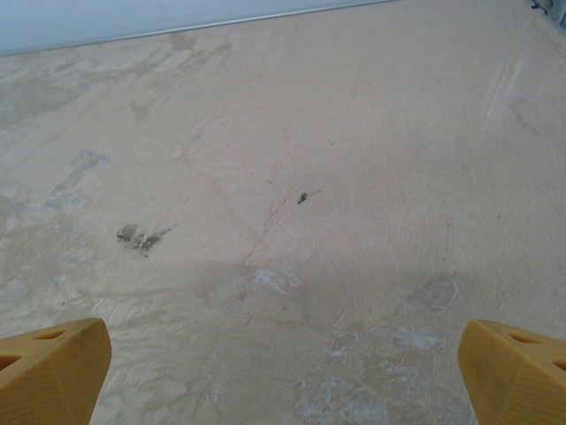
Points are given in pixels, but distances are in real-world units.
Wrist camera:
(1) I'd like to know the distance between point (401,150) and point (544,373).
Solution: From point (401,150) to point (544,373) it is 0.174 metres.
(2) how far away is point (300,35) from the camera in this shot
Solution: Seen from the camera, point (300,35) lies at a depth of 0.333 metres.
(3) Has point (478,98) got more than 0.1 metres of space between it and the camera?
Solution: yes
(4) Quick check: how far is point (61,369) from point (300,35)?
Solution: A string stretched from point (61,369) to point (300,35) would measure 0.334 metres.
